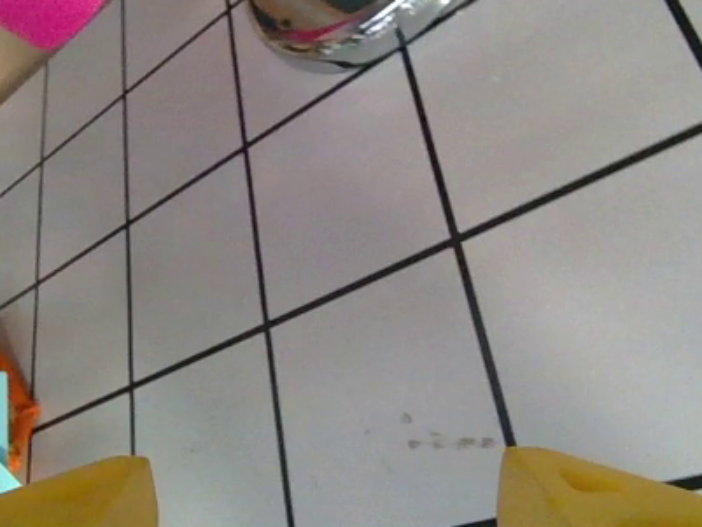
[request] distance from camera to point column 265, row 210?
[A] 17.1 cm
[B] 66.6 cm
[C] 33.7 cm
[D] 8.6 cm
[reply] C
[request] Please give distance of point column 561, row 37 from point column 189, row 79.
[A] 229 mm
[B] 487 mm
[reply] A
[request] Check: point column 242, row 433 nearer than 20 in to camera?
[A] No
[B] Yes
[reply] B
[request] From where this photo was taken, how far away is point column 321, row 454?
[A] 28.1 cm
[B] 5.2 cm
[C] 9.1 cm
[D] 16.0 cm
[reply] A
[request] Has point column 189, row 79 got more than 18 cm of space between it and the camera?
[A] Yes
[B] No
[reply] A
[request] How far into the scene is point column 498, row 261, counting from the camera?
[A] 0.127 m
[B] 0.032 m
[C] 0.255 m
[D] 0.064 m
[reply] C
